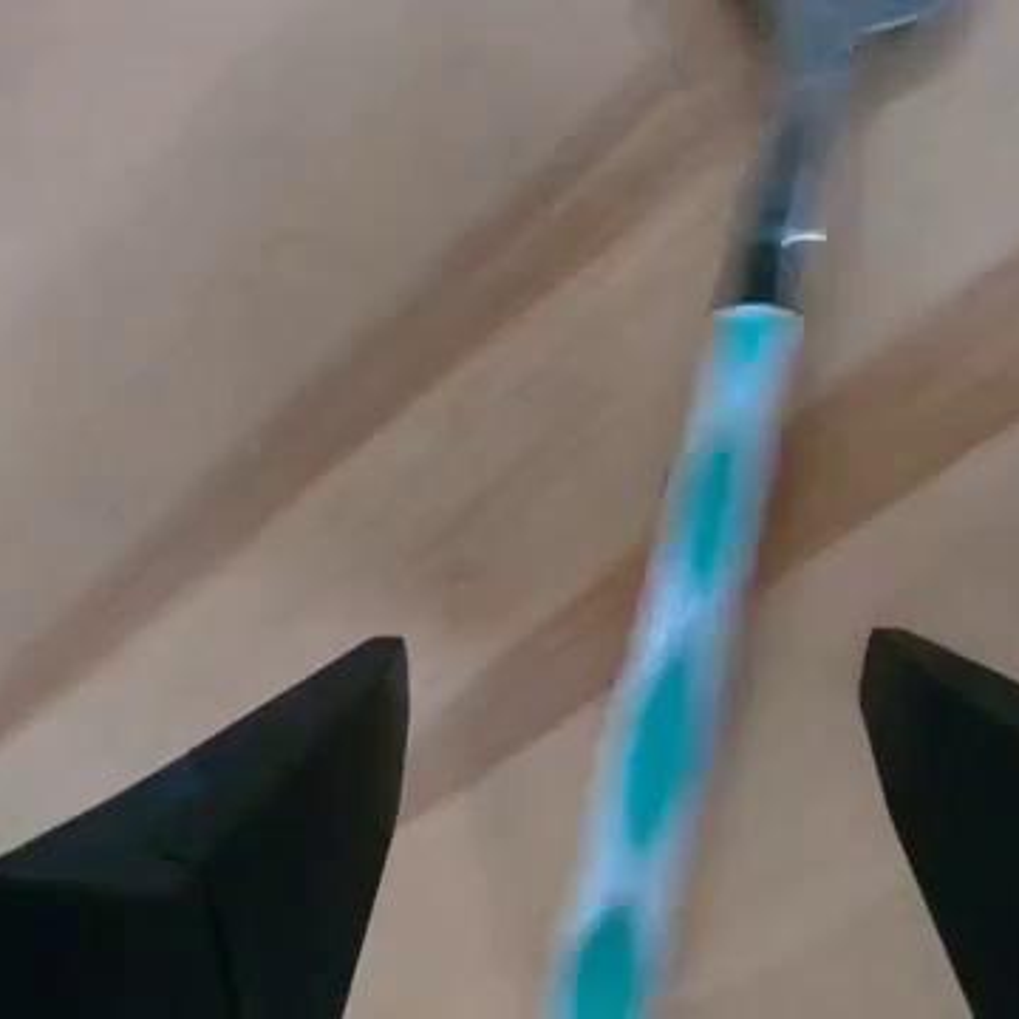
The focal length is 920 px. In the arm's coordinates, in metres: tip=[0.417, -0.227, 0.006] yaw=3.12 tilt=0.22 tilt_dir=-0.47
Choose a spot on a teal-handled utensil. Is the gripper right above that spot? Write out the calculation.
Teal-handled utensil: pixel (689, 624)
Going straight down, the gripper lands at: (639, 658)
Offset right in the image ≈ 0.006 m
Offset up in the image ≈ 0.005 m
Image right, in the arm's axes = (cos(yaw), sin(yaw)) = (cos(3.12), sin(3.12)) = (-1.000, 0.022)
Image up, in the arm's axes = (-sin(yaw), cos(yaw)) = (-0.022, -1.000)
Move = offset right · image right + offset up · image up = 0.006 · (-1.000, 0.022) + 0.005 · (-0.022, -1.000) = (-0.006, -0.005) m
Target = tip + move = (0.417, -0.227) + (-0.006, -0.005) = (0.411, -0.232) m
Distance to move = √((-0.006)² + (-0.005)²) = 0.008 m
Lined up (within 0.02 m)? 0.008 < 0.02, so yes
